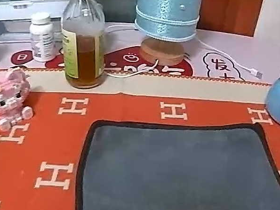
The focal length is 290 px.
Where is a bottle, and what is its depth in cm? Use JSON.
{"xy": [83, 42], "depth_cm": 45.9}
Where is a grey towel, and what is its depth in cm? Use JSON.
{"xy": [179, 182], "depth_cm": 38.0}
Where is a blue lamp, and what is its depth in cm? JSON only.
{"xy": [169, 2], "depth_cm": 49.4}
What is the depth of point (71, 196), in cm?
37.4
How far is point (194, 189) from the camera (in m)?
0.371
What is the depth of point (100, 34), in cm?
46.5
